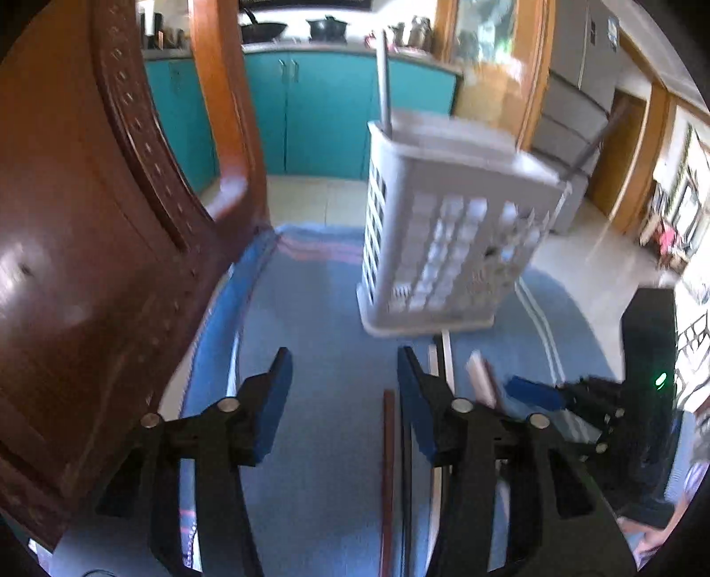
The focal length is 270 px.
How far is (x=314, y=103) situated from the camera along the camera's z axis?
1.14 m

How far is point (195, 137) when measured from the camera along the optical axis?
1030mm

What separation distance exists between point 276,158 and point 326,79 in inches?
20.38

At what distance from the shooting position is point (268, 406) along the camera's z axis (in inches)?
3.23

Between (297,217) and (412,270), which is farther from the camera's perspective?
(297,217)

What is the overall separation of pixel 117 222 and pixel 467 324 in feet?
0.91

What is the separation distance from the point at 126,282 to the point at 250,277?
0.450 feet

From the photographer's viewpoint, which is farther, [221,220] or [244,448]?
[221,220]

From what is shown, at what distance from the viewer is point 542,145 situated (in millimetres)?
1057

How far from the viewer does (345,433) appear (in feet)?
0.55

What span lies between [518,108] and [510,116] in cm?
6.1

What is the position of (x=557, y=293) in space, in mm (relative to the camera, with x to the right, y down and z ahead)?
(286, 9, 280)

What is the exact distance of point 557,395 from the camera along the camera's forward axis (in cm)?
14.3

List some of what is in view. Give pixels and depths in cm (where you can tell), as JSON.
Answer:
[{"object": "white lattice basket", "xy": [444, 230], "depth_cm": 16.2}, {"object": "brown chopstick", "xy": [388, 466], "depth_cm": 15.2}, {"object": "grey fridge", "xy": [571, 80]}]

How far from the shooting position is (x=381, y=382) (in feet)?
0.66

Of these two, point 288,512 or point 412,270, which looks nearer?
point 288,512

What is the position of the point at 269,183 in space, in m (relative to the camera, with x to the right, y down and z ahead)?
(-0.412, -0.572, 1.400)

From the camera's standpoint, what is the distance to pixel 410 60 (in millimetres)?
964
